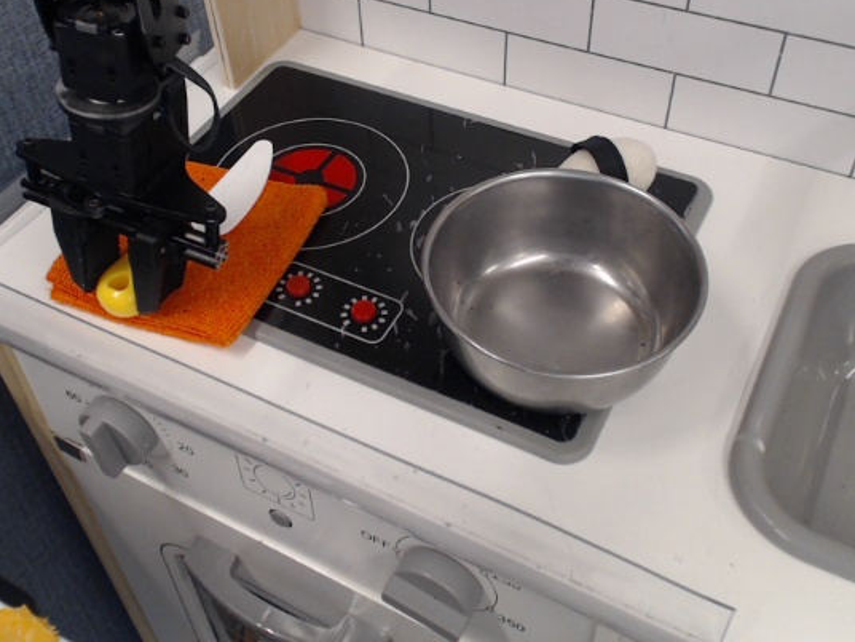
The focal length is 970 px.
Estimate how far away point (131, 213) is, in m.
0.43
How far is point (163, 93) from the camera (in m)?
0.41
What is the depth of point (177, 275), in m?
0.46
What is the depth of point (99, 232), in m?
0.45
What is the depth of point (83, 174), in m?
0.41
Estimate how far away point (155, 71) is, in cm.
38.3
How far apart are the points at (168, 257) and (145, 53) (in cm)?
9.4
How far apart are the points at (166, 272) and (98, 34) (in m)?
0.11
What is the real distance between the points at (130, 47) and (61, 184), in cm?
9.1
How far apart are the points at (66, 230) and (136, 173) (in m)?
0.05
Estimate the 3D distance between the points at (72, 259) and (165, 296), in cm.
4.4
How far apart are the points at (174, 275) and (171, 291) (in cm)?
0.8
